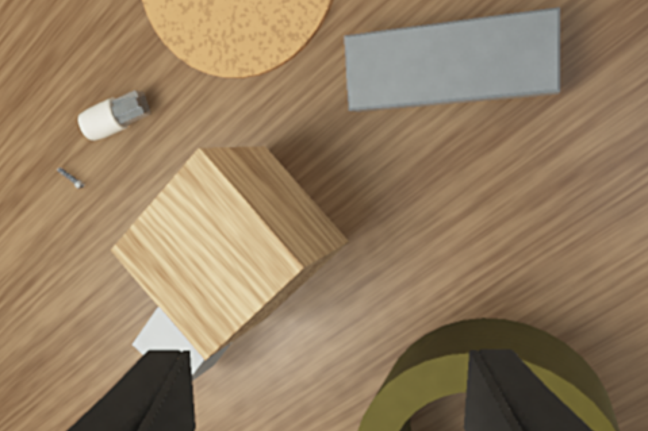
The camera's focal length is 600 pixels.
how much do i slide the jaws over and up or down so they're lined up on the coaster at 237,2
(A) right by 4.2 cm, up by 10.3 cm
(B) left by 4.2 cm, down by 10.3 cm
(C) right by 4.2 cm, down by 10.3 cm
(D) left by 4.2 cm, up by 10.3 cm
D
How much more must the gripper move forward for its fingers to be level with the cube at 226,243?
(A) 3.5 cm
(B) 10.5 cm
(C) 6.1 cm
B
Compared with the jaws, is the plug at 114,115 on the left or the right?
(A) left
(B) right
A
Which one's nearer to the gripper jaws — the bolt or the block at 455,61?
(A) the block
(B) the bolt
A
